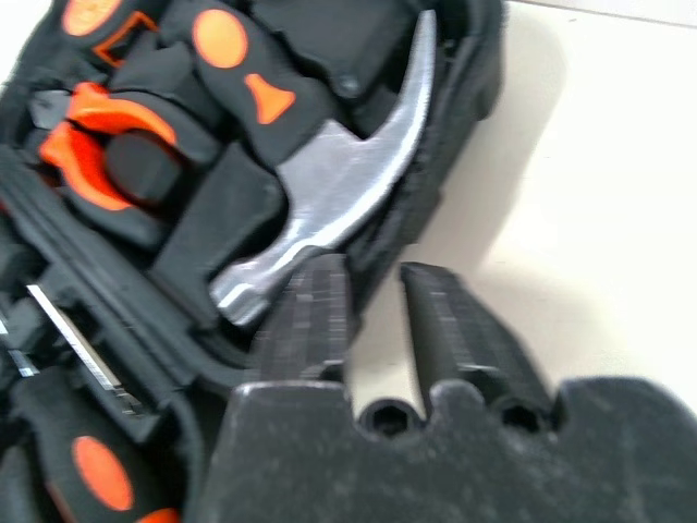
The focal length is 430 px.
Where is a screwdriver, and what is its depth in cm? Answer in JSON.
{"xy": [98, 478], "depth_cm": 13.1}
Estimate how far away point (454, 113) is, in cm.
12.2
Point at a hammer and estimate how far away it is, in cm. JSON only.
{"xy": [338, 177], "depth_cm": 12.5}
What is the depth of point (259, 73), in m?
0.145
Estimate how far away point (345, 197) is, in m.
0.122
